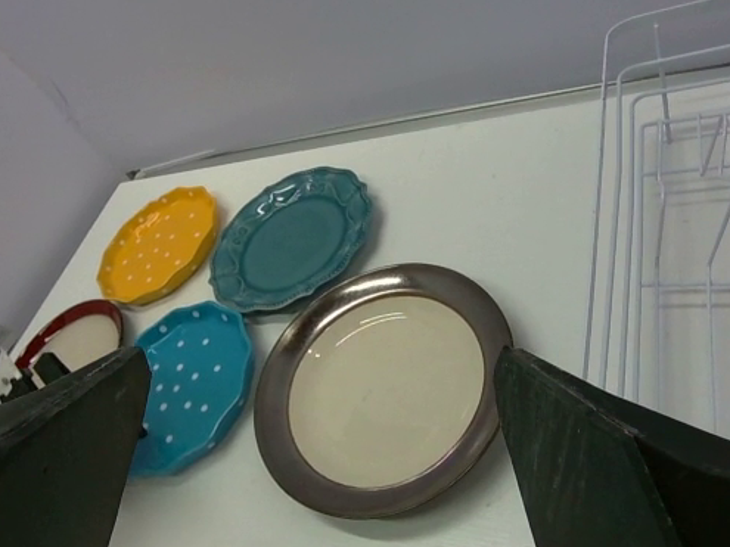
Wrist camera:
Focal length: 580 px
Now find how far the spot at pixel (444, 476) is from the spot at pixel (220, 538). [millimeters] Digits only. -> 202
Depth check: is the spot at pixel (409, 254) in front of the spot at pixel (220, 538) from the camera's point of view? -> no
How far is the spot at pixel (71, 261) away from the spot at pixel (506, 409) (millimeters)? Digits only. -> 884
